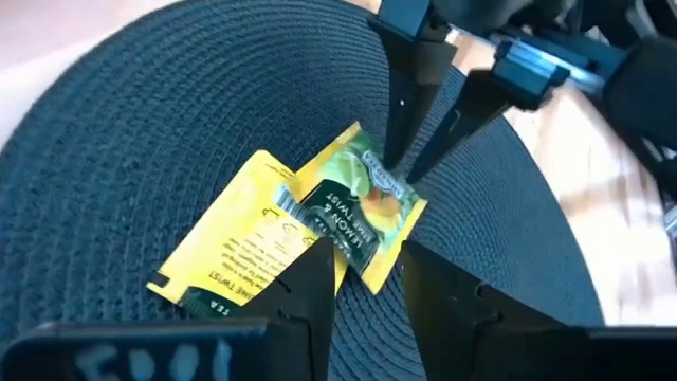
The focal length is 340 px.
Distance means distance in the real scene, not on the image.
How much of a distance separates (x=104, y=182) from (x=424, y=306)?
11.7 centimetres

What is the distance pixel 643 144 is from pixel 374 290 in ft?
1.924

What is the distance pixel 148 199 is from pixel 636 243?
19.20 inches

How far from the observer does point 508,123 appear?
0.318 meters

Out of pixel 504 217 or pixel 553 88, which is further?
pixel 504 217

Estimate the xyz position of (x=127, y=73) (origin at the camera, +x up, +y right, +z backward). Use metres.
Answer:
(0.050, -0.090, -0.142)

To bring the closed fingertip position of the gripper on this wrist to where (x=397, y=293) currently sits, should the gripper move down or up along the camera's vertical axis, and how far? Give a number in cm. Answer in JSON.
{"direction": "down", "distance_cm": 3.2}

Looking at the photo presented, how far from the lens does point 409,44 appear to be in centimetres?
14.9

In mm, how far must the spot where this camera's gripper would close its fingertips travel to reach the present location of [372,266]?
58

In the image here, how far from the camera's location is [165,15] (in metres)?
0.163

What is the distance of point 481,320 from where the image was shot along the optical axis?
61 mm

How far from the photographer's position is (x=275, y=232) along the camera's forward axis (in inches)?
5.66

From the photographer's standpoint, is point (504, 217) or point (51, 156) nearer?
point (51, 156)

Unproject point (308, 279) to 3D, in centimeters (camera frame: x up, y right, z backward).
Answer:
(-1.9, -0.7, -7.6)

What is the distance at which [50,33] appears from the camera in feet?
0.435

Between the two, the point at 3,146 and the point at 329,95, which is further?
the point at 329,95

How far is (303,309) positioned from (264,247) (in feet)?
0.261

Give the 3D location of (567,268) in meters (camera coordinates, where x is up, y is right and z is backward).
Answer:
(-0.061, 0.184, -0.277)

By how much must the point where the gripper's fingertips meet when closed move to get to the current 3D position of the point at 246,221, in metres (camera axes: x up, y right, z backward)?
(0.008, -0.048, -0.030)

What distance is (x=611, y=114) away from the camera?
11.1 centimetres

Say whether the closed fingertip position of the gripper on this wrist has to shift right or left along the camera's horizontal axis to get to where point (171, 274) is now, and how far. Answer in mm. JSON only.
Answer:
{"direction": "left", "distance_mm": 70}

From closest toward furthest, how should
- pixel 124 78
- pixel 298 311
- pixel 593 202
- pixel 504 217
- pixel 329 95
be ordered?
pixel 298 311 → pixel 124 78 → pixel 329 95 → pixel 504 217 → pixel 593 202

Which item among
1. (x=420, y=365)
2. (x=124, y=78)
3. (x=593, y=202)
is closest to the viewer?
(x=124, y=78)

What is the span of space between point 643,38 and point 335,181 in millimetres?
125

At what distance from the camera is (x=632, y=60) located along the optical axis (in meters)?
0.107

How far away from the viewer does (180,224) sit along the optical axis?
130 mm

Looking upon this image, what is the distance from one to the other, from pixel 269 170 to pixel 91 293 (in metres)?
0.078
